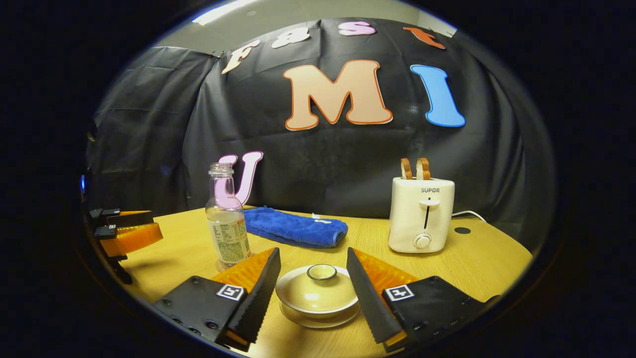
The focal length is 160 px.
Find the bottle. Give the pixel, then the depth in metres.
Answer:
(227, 233), 0.197 metres

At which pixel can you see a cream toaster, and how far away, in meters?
(421, 214), 0.247 meters

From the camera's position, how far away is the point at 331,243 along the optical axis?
312mm

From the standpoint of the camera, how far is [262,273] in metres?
0.090

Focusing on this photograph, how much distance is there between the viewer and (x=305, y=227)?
37.6 cm

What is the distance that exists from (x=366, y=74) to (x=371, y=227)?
633mm

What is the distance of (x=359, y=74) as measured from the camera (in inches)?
18.45

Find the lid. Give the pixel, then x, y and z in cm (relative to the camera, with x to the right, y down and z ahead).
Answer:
[318,293], at (-0.1, 12.0, 11.8)

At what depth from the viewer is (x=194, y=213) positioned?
55.2 centimetres

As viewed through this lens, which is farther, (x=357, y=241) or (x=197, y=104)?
(x=197, y=104)

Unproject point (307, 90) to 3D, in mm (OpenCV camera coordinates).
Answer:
(-46, -430, 550)

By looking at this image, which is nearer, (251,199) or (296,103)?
(296,103)

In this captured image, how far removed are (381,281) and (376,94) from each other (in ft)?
1.981

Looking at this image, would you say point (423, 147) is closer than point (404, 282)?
No

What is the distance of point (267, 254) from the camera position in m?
0.123

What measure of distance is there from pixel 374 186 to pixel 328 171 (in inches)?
7.17

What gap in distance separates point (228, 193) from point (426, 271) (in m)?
0.366

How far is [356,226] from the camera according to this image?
0.481 meters

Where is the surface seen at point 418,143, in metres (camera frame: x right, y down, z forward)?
(0.337, -0.152, 0.447)

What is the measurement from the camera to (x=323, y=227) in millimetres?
378
